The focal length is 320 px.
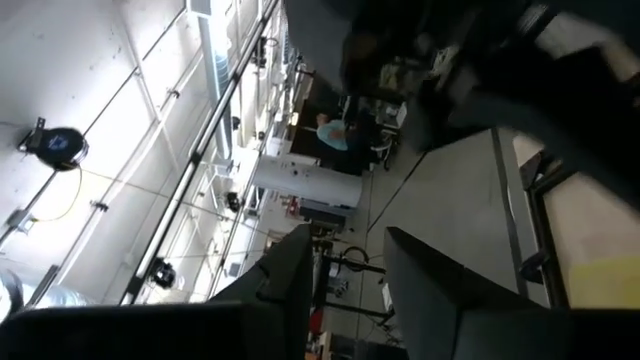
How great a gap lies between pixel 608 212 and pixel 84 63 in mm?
3356

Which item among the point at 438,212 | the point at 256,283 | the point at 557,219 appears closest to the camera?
the point at 256,283

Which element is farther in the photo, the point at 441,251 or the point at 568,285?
the point at 441,251

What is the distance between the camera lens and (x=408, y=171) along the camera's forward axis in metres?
4.177

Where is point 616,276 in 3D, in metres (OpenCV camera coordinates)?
(0.421, 0.134, 0.460)

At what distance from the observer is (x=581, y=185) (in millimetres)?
555

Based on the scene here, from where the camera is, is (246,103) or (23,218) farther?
(246,103)

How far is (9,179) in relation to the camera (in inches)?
88.52

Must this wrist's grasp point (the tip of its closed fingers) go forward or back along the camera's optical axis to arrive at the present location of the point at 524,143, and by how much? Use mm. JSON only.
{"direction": "forward", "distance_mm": 623}

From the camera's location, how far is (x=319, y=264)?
128.73 inches

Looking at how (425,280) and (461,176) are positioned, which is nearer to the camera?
(425,280)

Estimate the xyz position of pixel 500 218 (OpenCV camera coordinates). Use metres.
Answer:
(1.203, 0.239, 2.178)

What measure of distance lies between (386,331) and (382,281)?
0.613 m

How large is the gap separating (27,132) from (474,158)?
3407mm

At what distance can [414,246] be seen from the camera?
88mm

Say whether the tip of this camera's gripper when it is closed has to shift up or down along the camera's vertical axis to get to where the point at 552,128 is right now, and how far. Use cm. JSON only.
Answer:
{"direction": "up", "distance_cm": 3.8}

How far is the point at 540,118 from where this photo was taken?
0.116 metres

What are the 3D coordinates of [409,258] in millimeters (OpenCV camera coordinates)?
(22, 19, 83)

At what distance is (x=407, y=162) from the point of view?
167.63 inches

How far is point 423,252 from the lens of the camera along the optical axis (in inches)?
3.29

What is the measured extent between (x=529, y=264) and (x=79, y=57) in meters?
3.259

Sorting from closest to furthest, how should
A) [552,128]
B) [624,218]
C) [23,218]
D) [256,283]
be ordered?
[256,283]
[552,128]
[624,218]
[23,218]

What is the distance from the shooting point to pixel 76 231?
2.973 metres

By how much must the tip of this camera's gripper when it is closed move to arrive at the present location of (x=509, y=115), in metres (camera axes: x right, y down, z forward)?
(0.062, -0.045, 0.014)

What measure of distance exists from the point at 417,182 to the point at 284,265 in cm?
393.4

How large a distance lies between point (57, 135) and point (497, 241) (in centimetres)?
318.8

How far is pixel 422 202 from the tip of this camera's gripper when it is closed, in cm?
363.9
